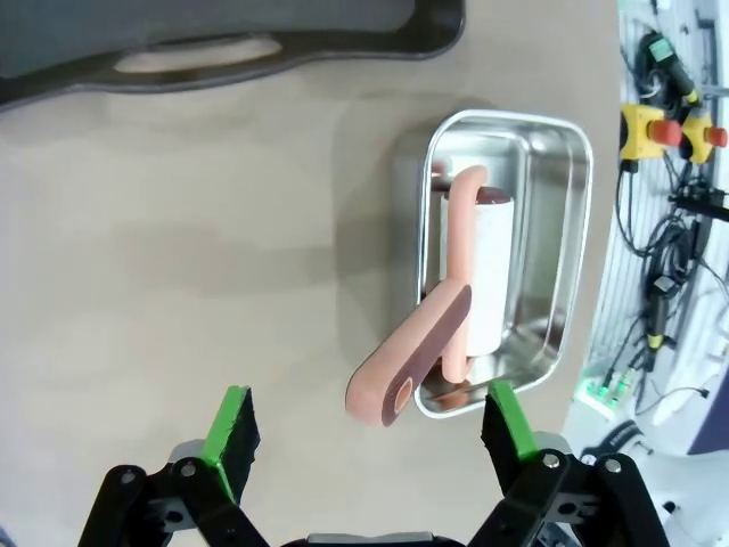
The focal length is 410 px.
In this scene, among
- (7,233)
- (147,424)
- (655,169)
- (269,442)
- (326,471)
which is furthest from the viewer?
(655,169)

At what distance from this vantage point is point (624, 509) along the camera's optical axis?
7.0cm

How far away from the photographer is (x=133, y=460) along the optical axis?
0.238 meters

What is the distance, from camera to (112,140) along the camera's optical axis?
0.583 feet

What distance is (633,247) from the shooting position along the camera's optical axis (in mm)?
599

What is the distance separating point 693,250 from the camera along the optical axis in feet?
2.171

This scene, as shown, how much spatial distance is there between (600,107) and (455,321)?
0.249 m

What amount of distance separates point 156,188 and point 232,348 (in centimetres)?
10.5

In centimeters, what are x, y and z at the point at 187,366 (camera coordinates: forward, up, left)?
(23.4, -5.3, 10.7)

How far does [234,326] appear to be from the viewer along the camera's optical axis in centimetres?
23.7

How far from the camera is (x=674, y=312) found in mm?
706

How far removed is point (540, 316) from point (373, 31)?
8.99 inches

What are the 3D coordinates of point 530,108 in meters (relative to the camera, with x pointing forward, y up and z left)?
(0.266, 0.124, -0.121)

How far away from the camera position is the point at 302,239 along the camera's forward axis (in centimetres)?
23.7

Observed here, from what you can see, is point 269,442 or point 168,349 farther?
point 269,442

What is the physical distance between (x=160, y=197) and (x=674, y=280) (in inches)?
33.66

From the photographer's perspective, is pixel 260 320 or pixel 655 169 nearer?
pixel 260 320

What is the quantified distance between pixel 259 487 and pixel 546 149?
12.76 inches

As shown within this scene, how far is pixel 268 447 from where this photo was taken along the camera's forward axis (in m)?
0.276

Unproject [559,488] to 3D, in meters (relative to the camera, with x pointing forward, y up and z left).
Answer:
(0.084, -0.051, -0.048)

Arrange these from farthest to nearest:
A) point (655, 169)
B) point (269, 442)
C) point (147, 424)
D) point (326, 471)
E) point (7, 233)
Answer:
point (655, 169) → point (326, 471) → point (269, 442) → point (147, 424) → point (7, 233)

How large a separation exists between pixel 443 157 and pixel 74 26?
231mm

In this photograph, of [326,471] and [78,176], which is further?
[326,471]
